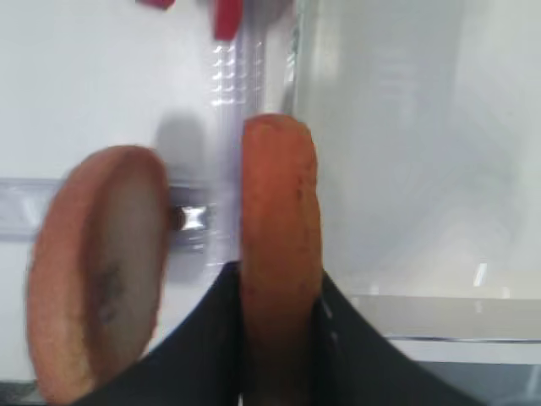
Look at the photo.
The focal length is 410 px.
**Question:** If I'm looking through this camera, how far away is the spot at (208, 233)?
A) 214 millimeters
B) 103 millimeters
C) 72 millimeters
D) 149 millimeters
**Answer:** A

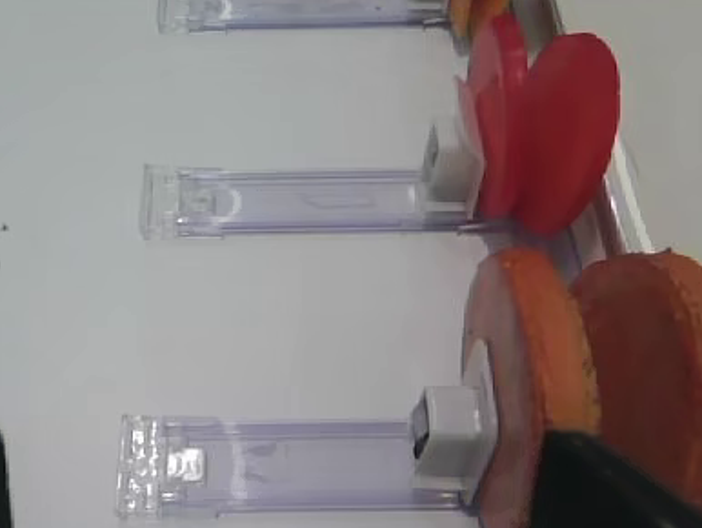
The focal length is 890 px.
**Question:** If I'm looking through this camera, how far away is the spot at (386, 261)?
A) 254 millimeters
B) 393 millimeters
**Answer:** B

